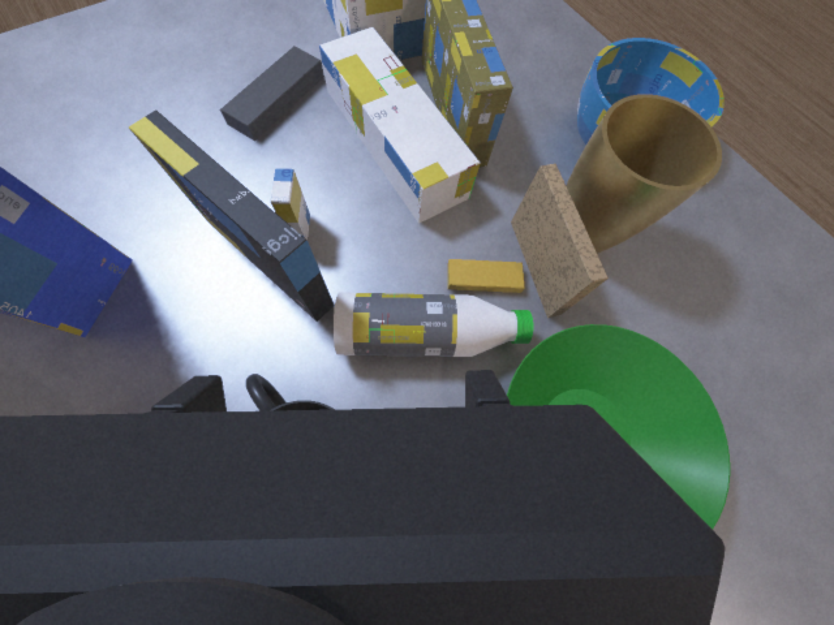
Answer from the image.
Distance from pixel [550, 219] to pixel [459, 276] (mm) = 95 mm
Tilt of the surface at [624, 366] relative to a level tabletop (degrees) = 46°
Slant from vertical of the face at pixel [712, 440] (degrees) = 43°
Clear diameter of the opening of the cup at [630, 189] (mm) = 84 mm
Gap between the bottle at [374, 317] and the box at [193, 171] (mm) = 9 mm
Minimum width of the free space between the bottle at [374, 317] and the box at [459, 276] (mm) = 21 mm
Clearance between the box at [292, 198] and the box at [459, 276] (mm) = 142 mm
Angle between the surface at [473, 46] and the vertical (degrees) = 90°
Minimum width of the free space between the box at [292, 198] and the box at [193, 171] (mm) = 17 mm
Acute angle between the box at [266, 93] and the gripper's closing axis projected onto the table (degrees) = 56°
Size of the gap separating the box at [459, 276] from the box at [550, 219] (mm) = 9 mm
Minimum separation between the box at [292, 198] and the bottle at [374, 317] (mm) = 77 mm
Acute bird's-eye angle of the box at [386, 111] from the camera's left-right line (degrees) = 59°
